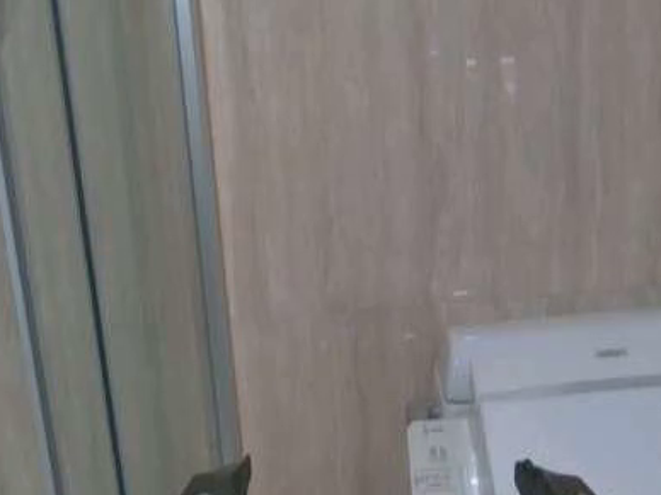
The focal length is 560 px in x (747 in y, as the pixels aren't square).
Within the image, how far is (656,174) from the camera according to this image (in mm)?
933

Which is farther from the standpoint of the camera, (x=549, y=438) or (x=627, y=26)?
(x=627, y=26)

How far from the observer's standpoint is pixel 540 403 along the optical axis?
65.7cm

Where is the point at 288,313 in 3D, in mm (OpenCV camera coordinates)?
(-76, 90, 996)

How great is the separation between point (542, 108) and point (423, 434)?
47.1 centimetres

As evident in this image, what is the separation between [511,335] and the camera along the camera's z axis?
2.685 feet

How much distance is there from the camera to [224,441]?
996 mm

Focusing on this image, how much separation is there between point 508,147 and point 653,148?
9.96 inches

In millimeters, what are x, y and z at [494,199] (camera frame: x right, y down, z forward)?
(284, -62, 949)

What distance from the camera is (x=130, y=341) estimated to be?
37.60 inches

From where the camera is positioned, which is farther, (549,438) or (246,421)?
(246,421)

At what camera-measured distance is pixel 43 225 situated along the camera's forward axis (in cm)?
100.1

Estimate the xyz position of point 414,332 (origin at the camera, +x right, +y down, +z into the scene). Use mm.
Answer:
(150, 114, 978)

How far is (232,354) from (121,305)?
7.83 inches

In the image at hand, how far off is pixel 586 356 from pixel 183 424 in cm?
67.4

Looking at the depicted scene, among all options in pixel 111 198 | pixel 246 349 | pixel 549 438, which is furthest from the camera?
pixel 246 349

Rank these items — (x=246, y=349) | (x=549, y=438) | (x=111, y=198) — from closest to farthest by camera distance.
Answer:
(x=549, y=438), (x=111, y=198), (x=246, y=349)

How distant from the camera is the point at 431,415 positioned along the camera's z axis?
0.83 metres

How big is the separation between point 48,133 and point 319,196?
1.512 feet

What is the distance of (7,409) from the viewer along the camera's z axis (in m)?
1.05

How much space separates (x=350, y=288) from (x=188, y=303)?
0.927 feet

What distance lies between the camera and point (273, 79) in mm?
954
